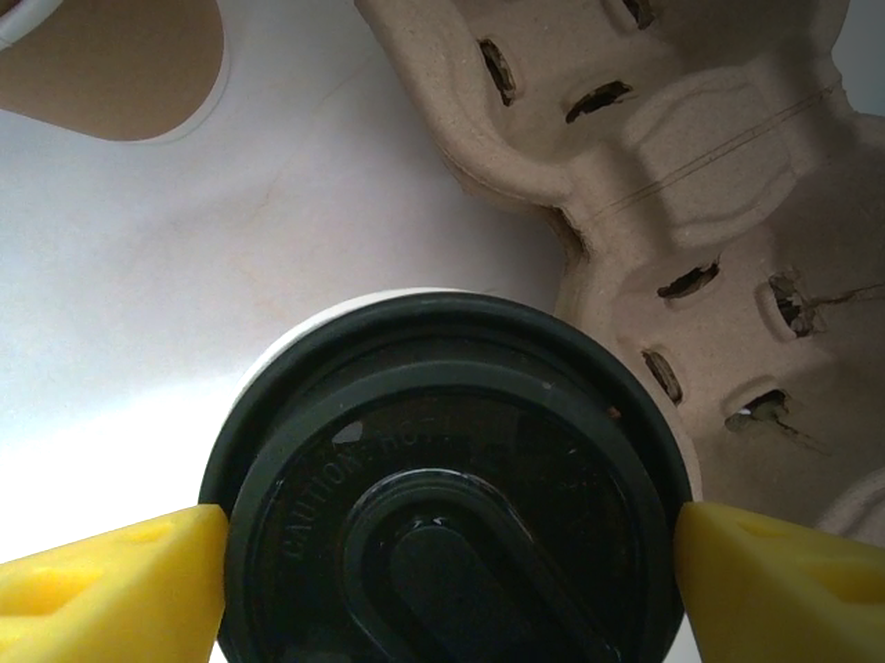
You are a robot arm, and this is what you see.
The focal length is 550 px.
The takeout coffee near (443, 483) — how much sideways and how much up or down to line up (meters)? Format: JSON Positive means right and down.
{"right_m": -0.002, "down_m": -0.015}
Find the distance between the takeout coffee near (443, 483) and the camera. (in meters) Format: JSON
{"answer_m": 0.083}
